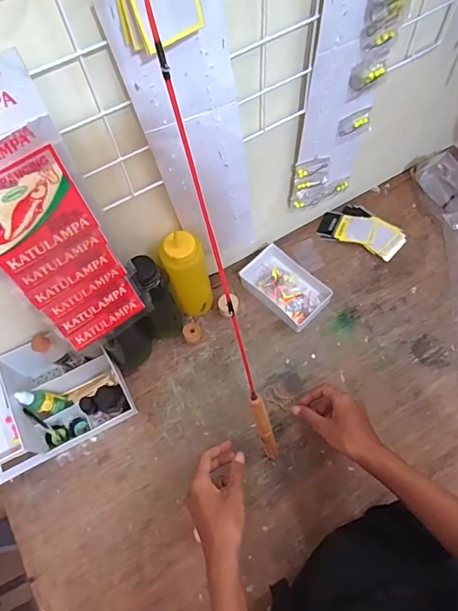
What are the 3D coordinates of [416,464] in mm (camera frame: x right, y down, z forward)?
(274, 233, 652)

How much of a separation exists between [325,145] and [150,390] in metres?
0.45

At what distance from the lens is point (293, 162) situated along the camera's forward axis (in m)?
0.64

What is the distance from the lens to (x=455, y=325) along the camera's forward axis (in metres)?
0.72

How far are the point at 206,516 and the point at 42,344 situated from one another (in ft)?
1.04

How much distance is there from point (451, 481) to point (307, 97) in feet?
1.85

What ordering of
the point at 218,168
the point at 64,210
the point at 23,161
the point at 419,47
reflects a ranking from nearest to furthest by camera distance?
the point at 23,161 < the point at 64,210 < the point at 218,168 < the point at 419,47

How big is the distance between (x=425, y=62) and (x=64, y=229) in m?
0.52

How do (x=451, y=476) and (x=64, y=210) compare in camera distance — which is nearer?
(x=64, y=210)

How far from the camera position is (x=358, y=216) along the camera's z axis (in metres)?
0.80

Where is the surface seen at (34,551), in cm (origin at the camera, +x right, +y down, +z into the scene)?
(-27.1, 34.3, 62.3)

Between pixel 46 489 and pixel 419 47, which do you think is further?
pixel 46 489

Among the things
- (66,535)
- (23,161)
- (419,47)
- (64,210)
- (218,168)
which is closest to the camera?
(23,161)

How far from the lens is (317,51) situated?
1.532 feet

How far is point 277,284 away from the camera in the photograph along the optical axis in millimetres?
744

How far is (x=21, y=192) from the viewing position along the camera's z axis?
0.39 metres

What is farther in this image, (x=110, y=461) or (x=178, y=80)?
(x=110, y=461)

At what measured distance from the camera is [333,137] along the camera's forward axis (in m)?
0.60

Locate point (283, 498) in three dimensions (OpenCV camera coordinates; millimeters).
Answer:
(79, 277, 641)

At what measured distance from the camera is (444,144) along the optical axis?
0.84 m

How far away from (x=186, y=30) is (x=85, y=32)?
78 mm

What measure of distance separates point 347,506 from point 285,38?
590 millimetres

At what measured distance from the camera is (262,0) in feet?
1.34
